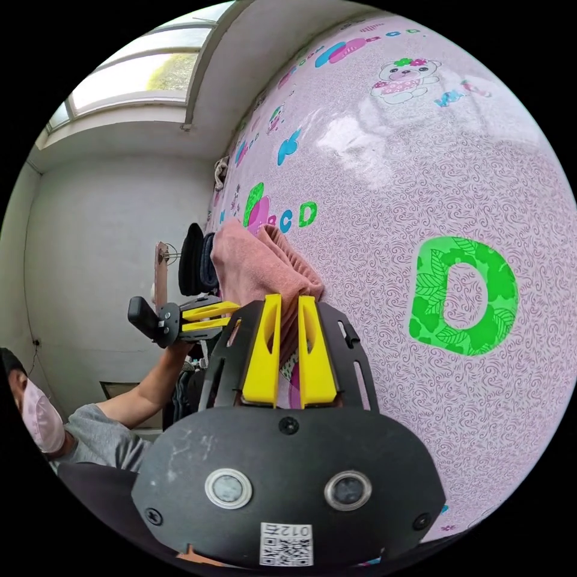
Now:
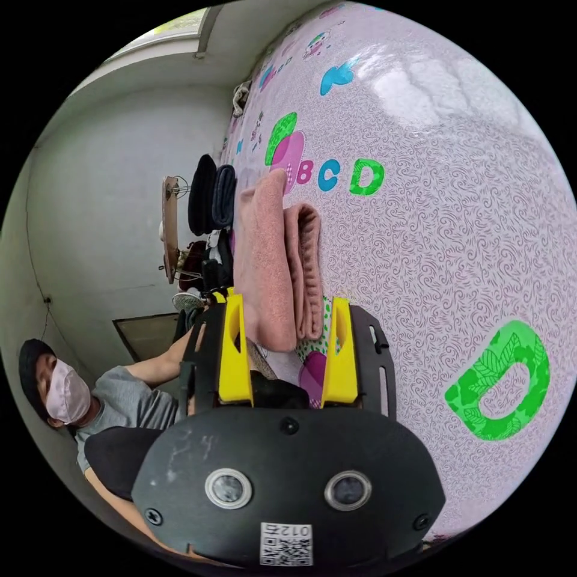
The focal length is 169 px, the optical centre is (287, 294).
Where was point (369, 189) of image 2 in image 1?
[310, 220]
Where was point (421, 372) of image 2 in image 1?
[380, 324]
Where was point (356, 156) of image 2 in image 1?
[300, 203]
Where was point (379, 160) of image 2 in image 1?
[313, 200]
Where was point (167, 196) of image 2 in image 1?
[159, 260]
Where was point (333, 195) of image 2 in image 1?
[290, 233]
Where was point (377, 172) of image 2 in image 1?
[313, 208]
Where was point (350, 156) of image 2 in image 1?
[297, 204]
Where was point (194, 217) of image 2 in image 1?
[184, 278]
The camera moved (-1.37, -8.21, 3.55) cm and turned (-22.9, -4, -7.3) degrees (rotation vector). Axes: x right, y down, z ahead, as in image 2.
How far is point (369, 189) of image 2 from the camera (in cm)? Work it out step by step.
Same point in image 1: (310, 220)
Lens distortion: too large to triangulate
Depth ≈ 13.5 cm
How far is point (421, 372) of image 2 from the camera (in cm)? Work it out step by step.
Same point in image 1: (380, 324)
Lens distortion: too large to triangulate
Depth ≈ 10.5 cm
